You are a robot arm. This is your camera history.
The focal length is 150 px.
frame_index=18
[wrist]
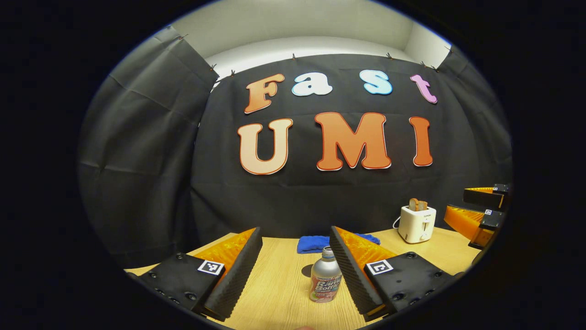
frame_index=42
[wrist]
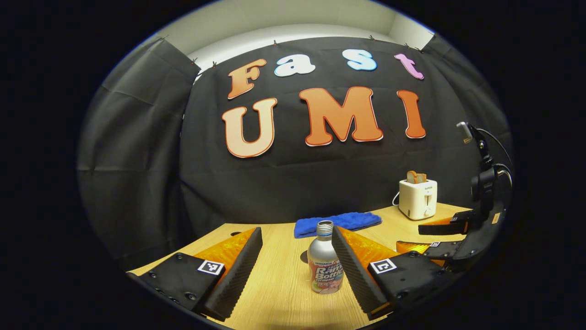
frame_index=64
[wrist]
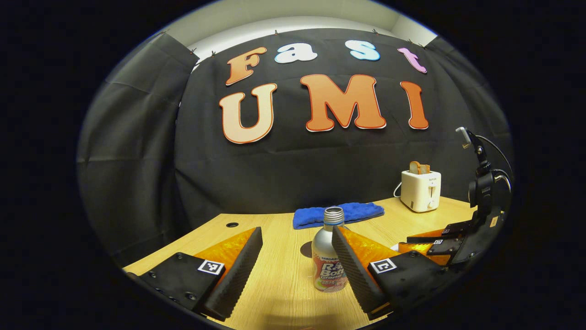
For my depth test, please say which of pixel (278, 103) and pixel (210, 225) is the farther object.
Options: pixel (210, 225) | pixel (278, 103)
pixel (278, 103)

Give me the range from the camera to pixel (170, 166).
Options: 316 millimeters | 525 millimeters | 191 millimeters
525 millimeters

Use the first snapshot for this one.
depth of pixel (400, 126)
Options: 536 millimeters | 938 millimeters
536 millimeters

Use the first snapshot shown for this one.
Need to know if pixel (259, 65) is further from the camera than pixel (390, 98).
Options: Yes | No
Yes

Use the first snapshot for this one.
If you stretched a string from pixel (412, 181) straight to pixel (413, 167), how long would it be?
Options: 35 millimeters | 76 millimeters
76 millimeters

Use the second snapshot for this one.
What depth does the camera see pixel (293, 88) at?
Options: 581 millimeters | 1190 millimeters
581 millimeters

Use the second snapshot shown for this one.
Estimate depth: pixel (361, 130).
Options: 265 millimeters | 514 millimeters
514 millimeters

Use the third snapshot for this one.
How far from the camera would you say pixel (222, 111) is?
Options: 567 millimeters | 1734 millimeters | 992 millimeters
567 millimeters

